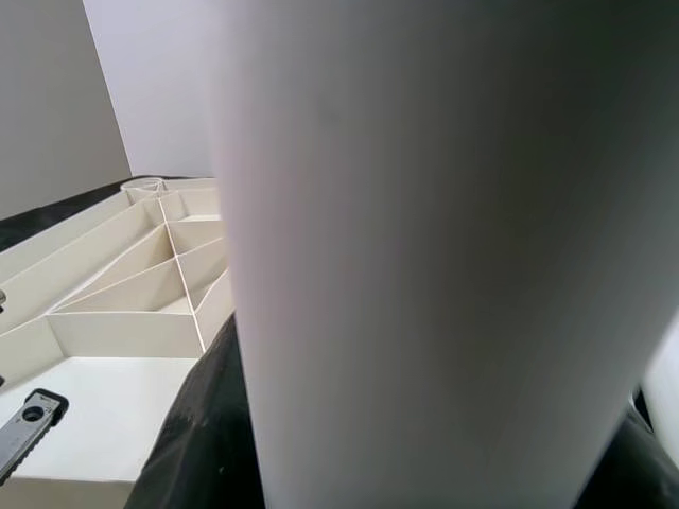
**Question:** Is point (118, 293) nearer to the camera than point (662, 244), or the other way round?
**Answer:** point (662, 244)

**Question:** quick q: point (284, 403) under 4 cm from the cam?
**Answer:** no

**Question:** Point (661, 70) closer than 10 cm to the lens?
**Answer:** yes

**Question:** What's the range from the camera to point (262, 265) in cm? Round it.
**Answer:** 5

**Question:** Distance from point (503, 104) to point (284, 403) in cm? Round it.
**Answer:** 5

